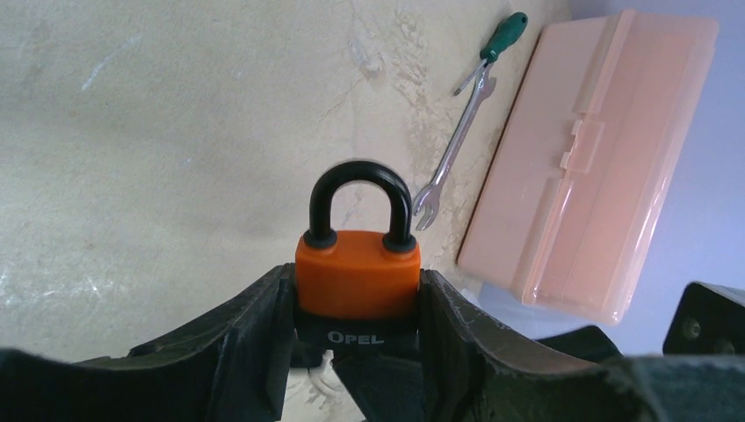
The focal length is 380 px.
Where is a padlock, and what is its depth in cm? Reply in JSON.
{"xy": [358, 265], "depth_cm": 12.4}
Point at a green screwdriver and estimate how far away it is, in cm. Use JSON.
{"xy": [510, 28], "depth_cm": 44.7}
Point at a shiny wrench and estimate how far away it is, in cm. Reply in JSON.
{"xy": [428, 197], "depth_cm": 42.5}
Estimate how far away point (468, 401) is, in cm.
6.6
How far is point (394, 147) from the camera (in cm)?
36.0
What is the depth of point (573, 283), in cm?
45.8
